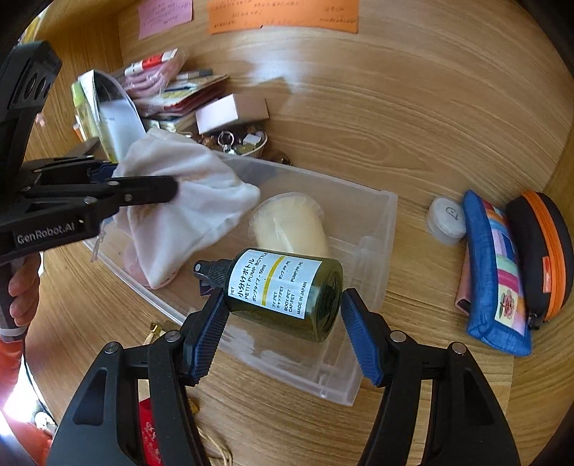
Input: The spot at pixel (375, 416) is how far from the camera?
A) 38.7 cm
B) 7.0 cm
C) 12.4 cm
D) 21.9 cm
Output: C
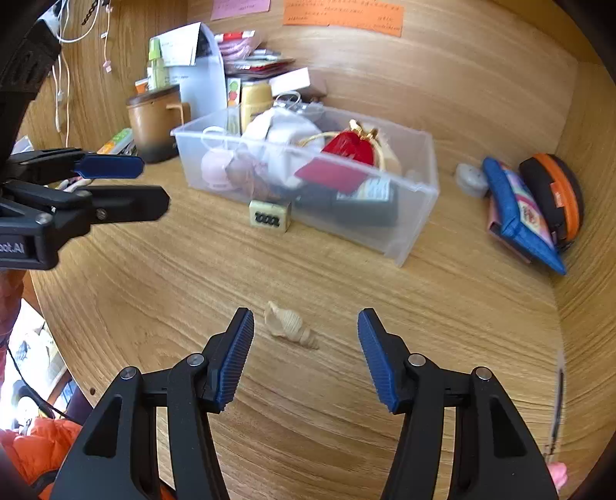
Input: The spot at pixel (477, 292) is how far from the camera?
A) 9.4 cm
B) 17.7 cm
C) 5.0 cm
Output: B
